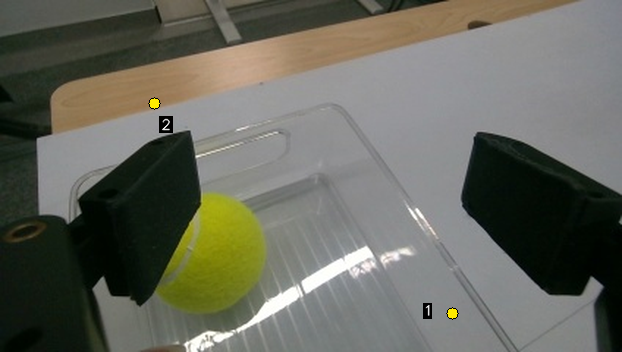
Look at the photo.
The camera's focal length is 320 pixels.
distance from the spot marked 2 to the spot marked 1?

Roughly 32.9 centimetres

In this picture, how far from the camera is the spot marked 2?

Roughly 33.6 centimetres

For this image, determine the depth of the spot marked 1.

Roughly 17.3 centimetres

